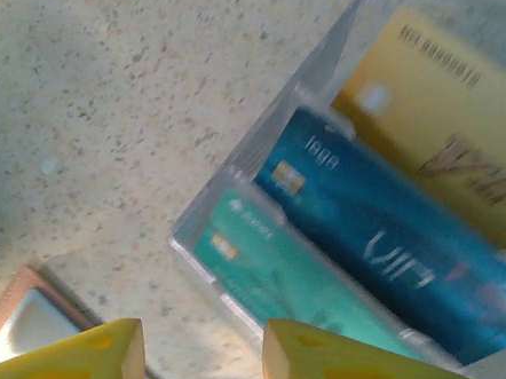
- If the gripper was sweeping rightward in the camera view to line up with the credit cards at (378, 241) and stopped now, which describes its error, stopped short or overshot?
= stopped short
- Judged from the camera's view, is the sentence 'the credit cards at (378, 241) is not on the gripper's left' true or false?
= true
